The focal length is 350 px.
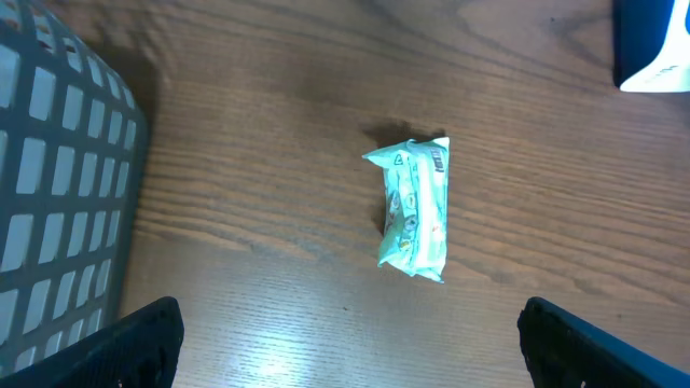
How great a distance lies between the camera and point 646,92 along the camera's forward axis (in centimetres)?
34.0

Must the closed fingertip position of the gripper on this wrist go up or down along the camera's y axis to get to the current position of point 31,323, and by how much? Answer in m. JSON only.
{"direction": "down", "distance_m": 0.033}

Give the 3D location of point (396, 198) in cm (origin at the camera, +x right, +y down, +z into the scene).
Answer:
(4.1, 0.3, 29.7)

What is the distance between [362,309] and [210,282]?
0.14 m

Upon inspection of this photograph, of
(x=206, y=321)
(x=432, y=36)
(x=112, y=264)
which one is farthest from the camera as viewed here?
(x=432, y=36)

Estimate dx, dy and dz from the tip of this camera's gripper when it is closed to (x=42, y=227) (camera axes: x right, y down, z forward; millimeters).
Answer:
(-155, -17, 82)

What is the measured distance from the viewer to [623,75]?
33.2 centimetres

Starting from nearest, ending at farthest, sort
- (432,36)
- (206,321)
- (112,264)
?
(112,264) → (206,321) → (432,36)

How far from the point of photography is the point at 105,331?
0.245 feet

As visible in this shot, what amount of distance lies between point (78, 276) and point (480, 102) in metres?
0.34

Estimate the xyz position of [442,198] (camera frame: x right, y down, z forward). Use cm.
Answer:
(7.9, 0.3, 29.0)

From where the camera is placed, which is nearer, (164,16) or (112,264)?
(112,264)

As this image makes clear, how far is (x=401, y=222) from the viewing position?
28.5cm

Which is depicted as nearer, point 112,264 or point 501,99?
point 112,264

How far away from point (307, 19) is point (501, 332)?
1.122 ft

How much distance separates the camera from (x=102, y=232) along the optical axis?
0.792ft

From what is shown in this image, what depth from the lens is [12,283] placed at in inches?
6.36

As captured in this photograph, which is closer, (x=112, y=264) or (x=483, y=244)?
(x=112, y=264)

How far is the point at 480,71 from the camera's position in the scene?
33.3 centimetres

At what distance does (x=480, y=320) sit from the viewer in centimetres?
32.0

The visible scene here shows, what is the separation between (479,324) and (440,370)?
0.178 feet

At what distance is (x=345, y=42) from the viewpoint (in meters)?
0.33

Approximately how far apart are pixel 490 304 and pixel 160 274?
0.980ft

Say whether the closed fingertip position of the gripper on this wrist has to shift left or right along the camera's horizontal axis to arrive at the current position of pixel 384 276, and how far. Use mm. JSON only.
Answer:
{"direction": "right", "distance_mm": 34}

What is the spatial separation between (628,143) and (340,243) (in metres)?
0.29

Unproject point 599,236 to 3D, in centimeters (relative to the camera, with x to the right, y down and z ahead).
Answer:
(24.1, 4.0, 33.0)

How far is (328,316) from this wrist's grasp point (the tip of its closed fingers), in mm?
231
